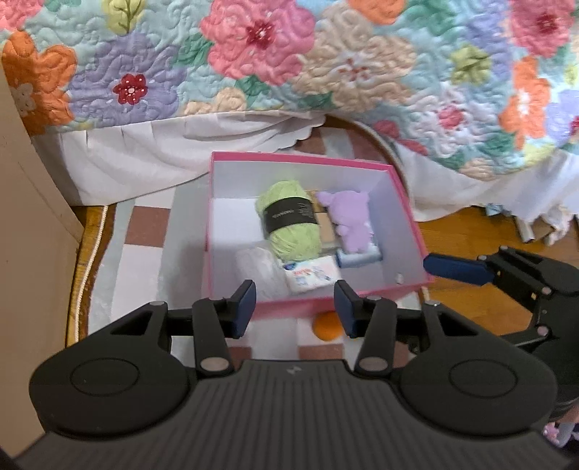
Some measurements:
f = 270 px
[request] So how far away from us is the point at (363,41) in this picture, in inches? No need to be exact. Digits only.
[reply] 10
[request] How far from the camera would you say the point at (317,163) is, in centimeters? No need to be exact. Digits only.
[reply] 39
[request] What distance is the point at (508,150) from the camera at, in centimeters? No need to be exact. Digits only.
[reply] 32
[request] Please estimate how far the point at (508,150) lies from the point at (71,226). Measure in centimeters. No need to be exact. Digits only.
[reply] 69
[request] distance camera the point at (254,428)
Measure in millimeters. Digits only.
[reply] 41
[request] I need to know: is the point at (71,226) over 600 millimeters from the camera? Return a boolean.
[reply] False
